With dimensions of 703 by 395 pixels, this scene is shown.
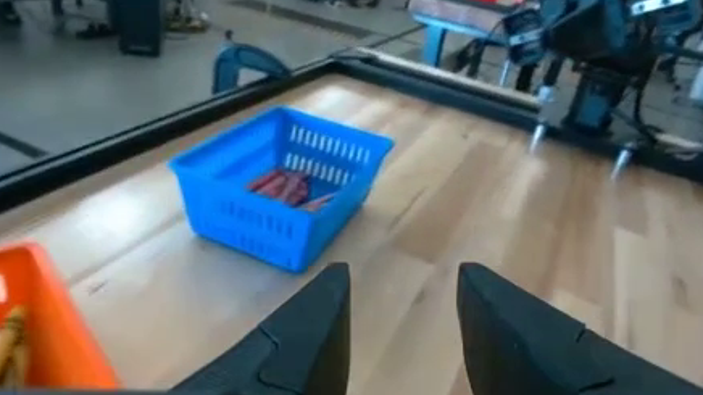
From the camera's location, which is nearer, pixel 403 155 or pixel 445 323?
pixel 445 323

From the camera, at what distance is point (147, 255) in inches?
13.80

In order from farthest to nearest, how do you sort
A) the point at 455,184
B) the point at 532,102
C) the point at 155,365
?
the point at 532,102 → the point at 455,184 → the point at 155,365

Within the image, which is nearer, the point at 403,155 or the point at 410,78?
the point at 403,155

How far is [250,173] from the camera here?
44.1 centimetres

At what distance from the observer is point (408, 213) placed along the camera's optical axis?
45.6cm

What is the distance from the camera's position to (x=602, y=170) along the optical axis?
0.615 m

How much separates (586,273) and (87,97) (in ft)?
9.384

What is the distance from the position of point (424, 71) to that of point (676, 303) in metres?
0.582

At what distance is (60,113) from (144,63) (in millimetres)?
925

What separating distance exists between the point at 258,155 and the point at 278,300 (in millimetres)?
156

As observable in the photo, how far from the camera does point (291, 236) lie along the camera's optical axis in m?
0.338

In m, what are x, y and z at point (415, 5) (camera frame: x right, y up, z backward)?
(0.214, 0.645, -1.751)

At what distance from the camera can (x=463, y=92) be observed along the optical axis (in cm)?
74.1

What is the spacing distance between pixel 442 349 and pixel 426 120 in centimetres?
40.7

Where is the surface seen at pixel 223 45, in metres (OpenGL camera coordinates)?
(-0.970, 1.148, -3.975)

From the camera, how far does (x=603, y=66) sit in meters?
0.625

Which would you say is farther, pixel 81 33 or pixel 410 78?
pixel 81 33

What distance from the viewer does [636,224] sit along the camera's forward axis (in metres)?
0.503

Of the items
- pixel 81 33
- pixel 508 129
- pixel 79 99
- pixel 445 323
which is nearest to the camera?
pixel 445 323

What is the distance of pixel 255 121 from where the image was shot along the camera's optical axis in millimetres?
435

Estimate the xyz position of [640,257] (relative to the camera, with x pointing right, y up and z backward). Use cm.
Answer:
(25.3, -5.2, -44.8)

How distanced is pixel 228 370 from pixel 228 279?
291mm
